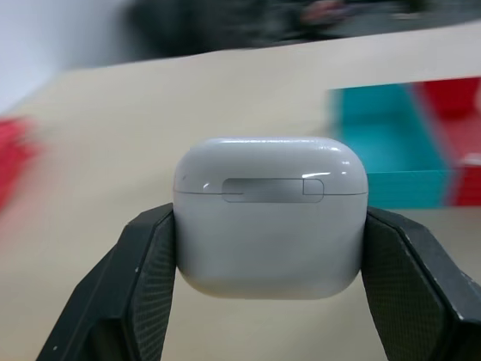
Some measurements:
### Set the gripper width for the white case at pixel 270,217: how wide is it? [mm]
50 mm

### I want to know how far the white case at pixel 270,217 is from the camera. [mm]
87 mm

